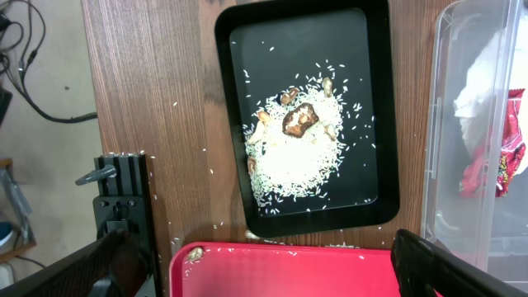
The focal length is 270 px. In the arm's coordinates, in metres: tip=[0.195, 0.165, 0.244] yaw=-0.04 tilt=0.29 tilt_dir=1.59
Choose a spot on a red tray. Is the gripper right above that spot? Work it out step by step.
Red tray: at (256, 271)
Where the gripper would land: (267, 143)
Gap right in the image ≈ -0.015 m
Gap up in the image ≈ -0.184 m
Image right, in the arm's axes = (cos(yaw), sin(yaw)) = (cos(-0.04), sin(-0.04)) = (0.999, -0.040)
Image up, in the arm's axes = (-sin(yaw), cos(yaw)) = (0.040, 0.999)
Move = gap right · image right + gap up · image up = -0.015 · (0.999, -0.040) + (-0.184) · (0.040, 0.999) = (-0.022, -0.183) m
New position = tip + move = (0.195, 0.165) + (-0.022, -0.183) = (0.173, -0.018) m
Distance to move = √((-0.022)² + (-0.183)²) = 0.184 m
Lined up (within 0.02 m)? 0.184 ≥ 0.02, so no
